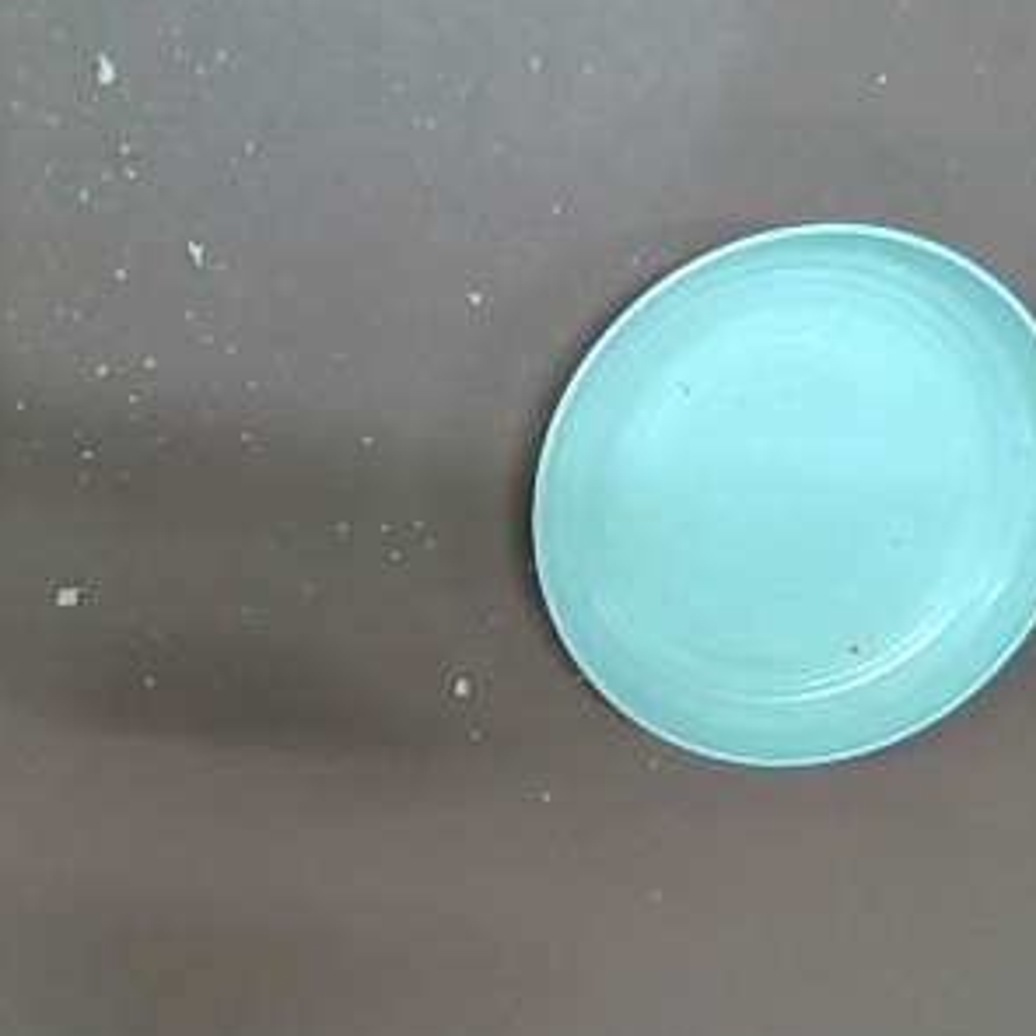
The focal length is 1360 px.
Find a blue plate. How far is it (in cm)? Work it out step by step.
Position in the image: (813, 456)
Edge pixels: (808, 229), (808, 761)
Size in pixels = 761 - 229 = 532 px
True size ~ 19.9 cm
Depth = focal length * true size / size in pixels = 1360 * 19.9 / 532 = 50.9 cm
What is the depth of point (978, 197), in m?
0.475
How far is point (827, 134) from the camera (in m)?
0.467
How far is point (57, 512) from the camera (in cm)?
49.4
